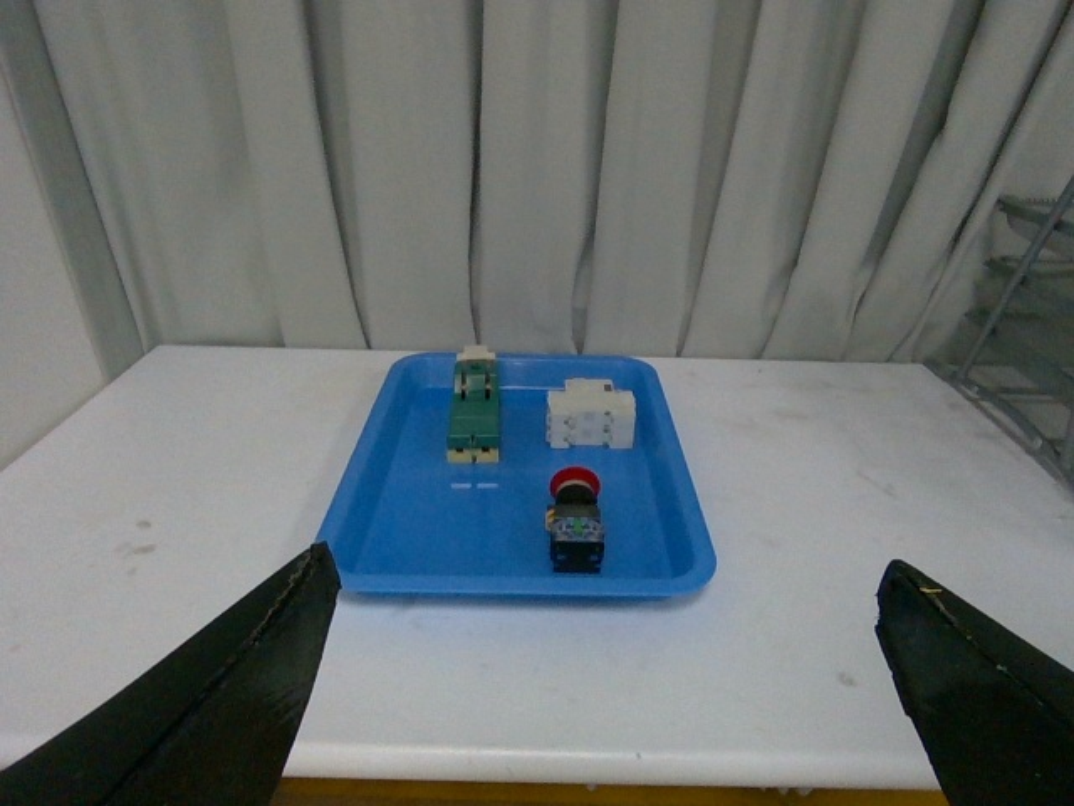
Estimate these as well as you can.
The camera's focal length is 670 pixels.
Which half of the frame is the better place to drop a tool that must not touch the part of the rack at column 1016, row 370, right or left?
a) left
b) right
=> a
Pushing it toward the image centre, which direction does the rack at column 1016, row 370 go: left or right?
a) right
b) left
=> b
